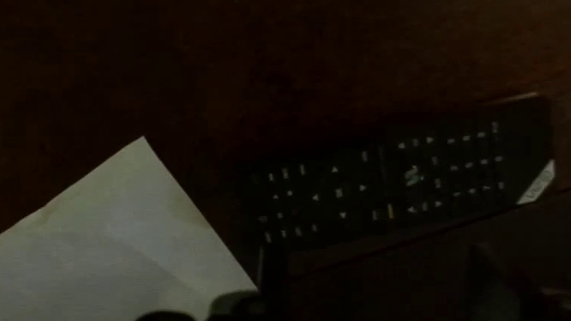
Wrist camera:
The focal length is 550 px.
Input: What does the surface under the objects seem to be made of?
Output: It seems to be made of dark brown wood.
Input: i need the depth for the remote seen at 399,172
Output: The camera is separated from the remote seen at 399,172 by 279 millimeters.
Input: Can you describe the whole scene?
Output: A dimly lit, dark brown surface holds a long black remote control lying at a slight angle on the right. A pale, flat sheet with a pointed corner lies at the lower left. Dark shapes, probably parts of the gripper, show along the bottom edge.
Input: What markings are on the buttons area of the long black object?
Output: Small pale symbols and characters
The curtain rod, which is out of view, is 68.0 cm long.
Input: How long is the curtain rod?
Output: The curtain rod is 68.0 cm long.
Input: Find the distance between point 392,289 and point 545,243.
Output: In the real scene, point 392,289 and point 545,243 are separated by 92 millimeters, point to point.
Input: Please estimate how far the remote seen at 399,172 lies from point 125,237.
Output: Taking depth into account, the remote seen at 399,172 and point 125,237 are 157 millimeters apart.
